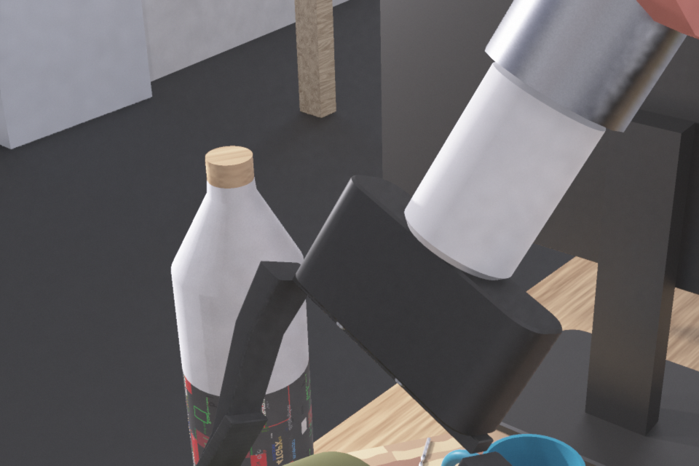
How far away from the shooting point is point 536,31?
375 mm

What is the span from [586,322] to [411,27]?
351 mm

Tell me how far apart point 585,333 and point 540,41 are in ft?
2.43

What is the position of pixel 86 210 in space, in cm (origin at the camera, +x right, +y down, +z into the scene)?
(-76.8, -6.7, 333.1)

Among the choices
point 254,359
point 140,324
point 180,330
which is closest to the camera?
point 254,359

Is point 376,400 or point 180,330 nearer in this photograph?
point 180,330

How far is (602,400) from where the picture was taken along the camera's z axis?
37.53 inches

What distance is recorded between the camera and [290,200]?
10.994 feet

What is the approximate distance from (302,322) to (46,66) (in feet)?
10.44

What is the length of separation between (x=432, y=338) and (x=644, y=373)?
55.4 cm

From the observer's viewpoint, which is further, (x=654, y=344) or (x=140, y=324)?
(x=140, y=324)

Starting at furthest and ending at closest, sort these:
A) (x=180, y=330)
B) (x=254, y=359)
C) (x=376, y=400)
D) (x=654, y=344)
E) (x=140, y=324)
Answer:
(x=140, y=324)
(x=376, y=400)
(x=654, y=344)
(x=180, y=330)
(x=254, y=359)

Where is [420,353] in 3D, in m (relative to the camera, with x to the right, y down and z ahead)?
(0.025, 0.043, 0.409)

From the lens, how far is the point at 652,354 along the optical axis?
0.90m

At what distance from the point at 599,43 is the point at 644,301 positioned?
554mm

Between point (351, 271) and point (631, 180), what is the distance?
18.74 inches

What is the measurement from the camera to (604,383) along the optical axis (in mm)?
945

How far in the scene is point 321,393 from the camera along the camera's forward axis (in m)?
2.50

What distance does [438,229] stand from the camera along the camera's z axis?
40.0 centimetres

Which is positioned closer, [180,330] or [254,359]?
[254,359]

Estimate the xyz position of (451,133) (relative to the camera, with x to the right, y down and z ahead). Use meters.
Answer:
(0.036, -0.035, 0.408)

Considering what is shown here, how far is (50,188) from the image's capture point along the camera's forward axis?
3.46m

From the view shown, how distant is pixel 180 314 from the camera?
75.2 cm
